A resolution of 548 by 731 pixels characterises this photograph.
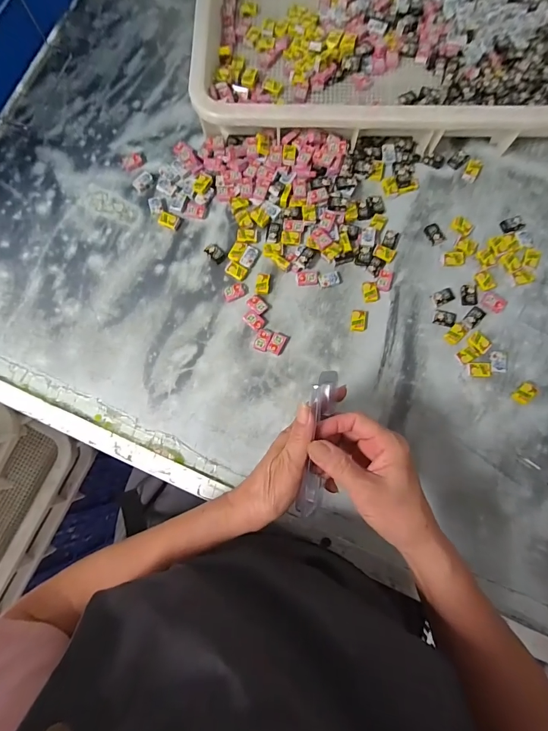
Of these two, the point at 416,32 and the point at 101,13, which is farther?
the point at 101,13

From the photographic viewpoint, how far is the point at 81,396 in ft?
1.490

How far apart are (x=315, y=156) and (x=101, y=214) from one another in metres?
0.309

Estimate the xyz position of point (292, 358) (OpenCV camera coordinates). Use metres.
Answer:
(0.024, -0.009, 0.450)

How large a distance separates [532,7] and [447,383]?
0.565 metres

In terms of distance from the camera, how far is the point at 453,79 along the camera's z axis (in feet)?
1.586

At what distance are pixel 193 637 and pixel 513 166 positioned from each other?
2.142 ft

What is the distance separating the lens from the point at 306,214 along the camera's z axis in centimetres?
47.2

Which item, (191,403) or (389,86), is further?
(389,86)

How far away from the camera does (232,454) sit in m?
0.433

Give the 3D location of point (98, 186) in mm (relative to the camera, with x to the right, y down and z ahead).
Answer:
(-253, -259, 512)

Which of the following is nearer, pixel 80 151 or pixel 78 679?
pixel 78 679

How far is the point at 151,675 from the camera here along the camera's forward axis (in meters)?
0.195

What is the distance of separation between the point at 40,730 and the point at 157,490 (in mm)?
319

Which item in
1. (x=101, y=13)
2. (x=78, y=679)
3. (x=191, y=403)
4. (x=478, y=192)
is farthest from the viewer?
(x=101, y=13)

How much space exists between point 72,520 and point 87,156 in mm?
674

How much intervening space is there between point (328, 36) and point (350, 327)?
415mm

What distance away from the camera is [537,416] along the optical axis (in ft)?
1.403

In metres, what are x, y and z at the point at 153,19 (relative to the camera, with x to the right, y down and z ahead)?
(-0.192, -0.552, 0.564)

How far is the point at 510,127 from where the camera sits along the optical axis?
1.481ft

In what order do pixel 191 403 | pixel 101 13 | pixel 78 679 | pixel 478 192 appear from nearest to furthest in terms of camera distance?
1. pixel 78 679
2. pixel 191 403
3. pixel 478 192
4. pixel 101 13

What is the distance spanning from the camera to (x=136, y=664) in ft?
0.660

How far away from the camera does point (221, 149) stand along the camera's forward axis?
49.9 cm
